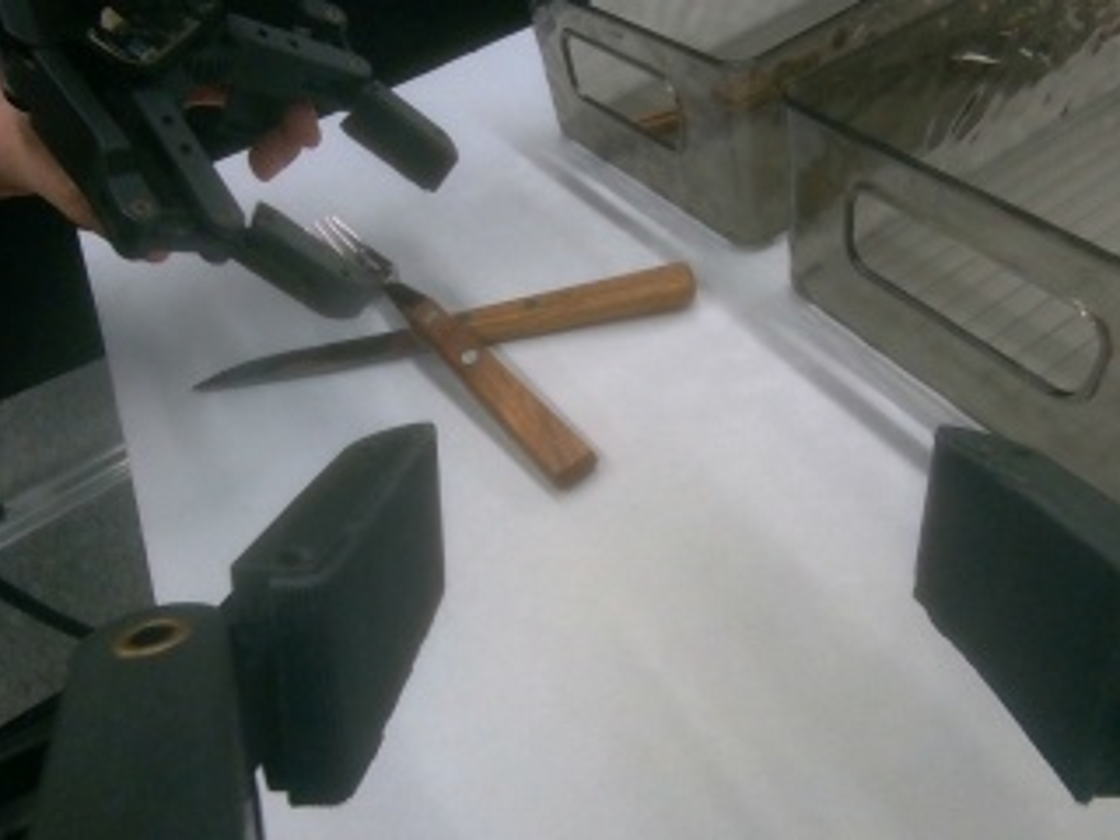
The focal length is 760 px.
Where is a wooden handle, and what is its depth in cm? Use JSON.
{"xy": [656, 288], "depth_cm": 28.0}
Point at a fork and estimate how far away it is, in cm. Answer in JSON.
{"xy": [547, 439], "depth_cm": 24.5}
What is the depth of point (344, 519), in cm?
7.5
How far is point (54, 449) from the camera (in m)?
1.267
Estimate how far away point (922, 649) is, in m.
0.192
